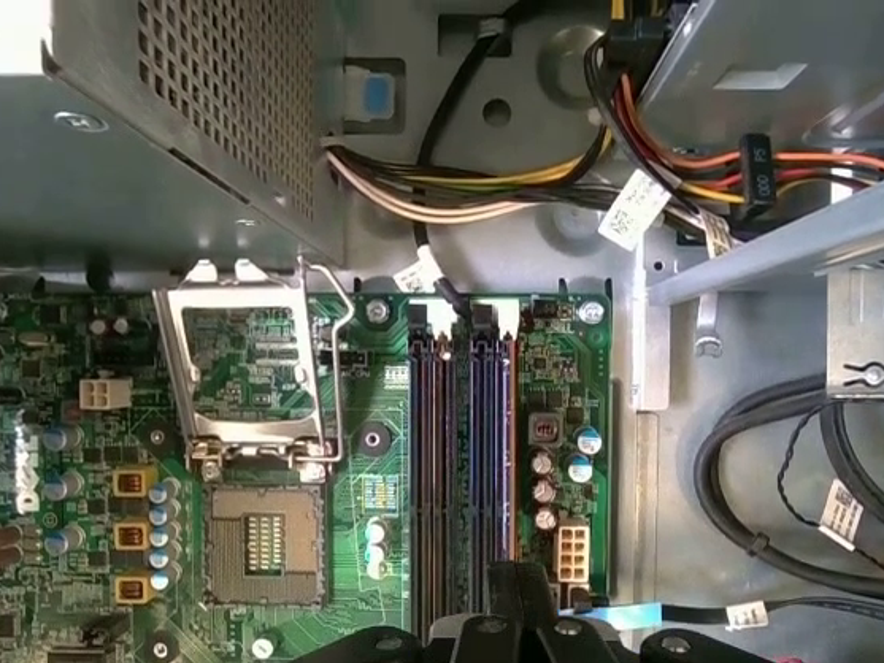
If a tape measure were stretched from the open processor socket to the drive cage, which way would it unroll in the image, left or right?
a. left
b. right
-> b. right
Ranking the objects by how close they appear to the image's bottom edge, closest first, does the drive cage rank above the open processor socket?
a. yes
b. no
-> b. no
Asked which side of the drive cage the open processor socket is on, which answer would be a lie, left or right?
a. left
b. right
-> b. right
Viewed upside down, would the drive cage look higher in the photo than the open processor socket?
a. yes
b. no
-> b. no
